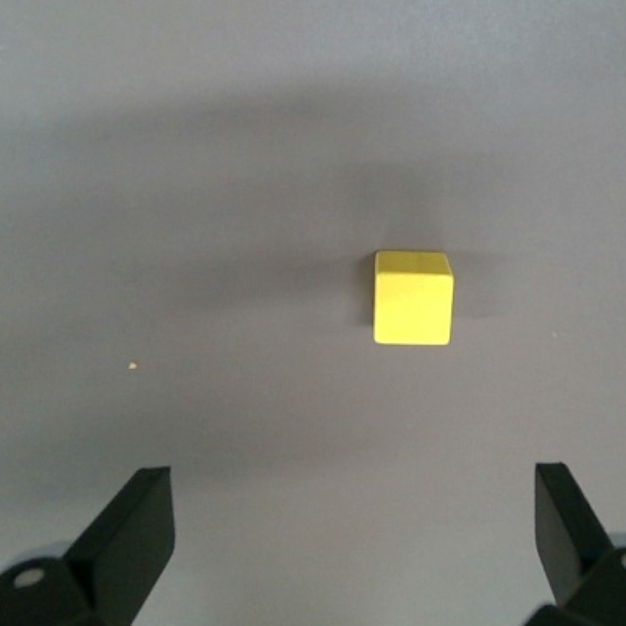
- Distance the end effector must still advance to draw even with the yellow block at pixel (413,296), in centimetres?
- 22.9 cm.
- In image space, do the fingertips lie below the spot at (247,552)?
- No.
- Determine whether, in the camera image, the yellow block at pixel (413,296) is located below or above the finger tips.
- Above.
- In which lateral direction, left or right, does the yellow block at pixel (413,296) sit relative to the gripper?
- Right.
